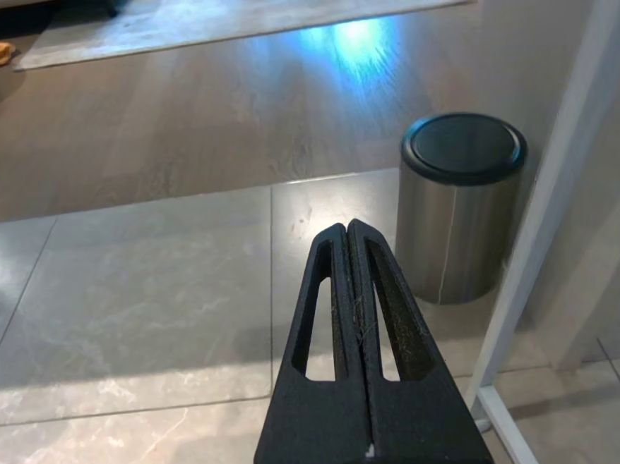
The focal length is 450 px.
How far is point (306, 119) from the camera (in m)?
1.343
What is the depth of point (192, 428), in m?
0.771
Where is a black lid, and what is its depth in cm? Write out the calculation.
Pixel: (465, 149)
Edges: (401, 149), (526, 149)
Apparent span = 526 − 401 = 125 px
True span ≈ 19.7 cm
Distance from the camera = focal length × true span / apparent span = 450 × 19.7 / 125 = 70.9 cm
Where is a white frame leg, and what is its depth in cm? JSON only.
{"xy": [528, 282], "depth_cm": 45.2}
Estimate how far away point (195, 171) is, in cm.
124.1
